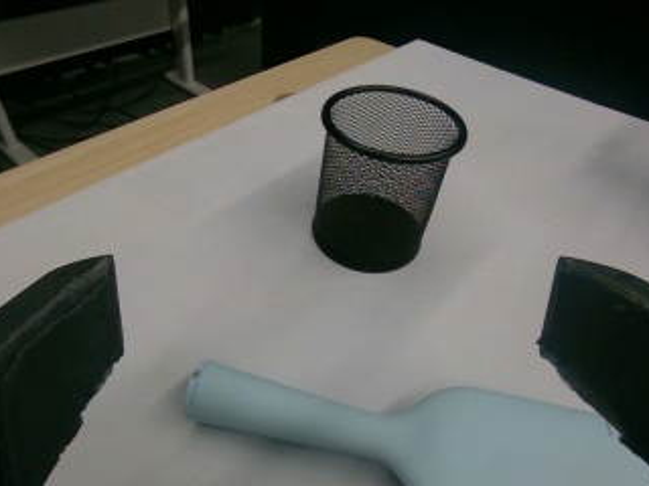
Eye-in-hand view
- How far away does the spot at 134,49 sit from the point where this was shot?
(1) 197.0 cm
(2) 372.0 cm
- (1) 197.0 cm
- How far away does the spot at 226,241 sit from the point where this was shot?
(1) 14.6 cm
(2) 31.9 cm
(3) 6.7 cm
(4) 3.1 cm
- (2) 31.9 cm
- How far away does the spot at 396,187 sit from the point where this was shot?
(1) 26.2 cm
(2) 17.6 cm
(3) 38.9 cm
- (1) 26.2 cm
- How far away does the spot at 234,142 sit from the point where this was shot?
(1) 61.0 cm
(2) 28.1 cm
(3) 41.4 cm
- (3) 41.4 cm
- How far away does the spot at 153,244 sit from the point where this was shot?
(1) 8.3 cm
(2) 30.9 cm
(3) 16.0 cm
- (2) 30.9 cm
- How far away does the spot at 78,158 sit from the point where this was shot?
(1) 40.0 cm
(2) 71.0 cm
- (1) 40.0 cm
